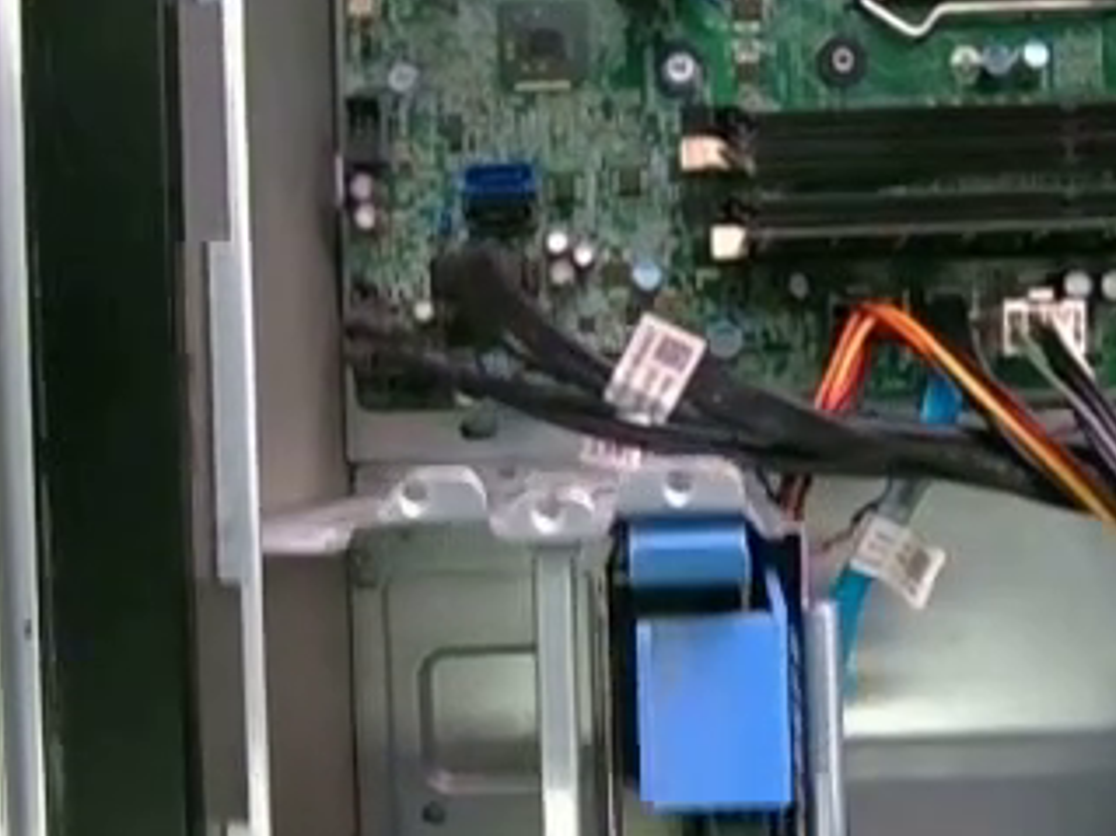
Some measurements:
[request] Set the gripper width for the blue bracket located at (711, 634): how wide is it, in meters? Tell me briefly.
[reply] About 0.022 m, judging by the image.
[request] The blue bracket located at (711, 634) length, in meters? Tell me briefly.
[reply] Somewhere around 0.040 m.
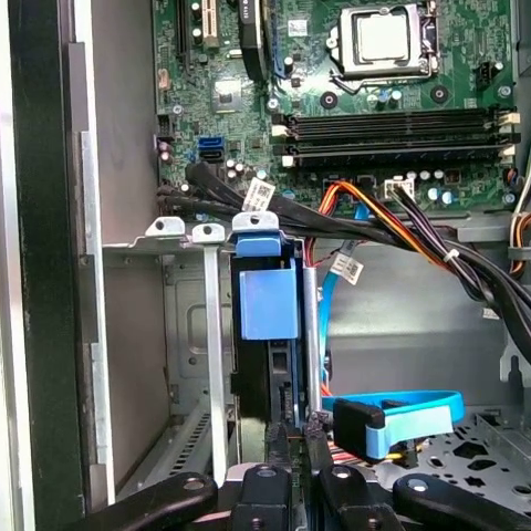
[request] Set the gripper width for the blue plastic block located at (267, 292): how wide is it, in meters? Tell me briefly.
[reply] About 0.022 m, judging by the image.
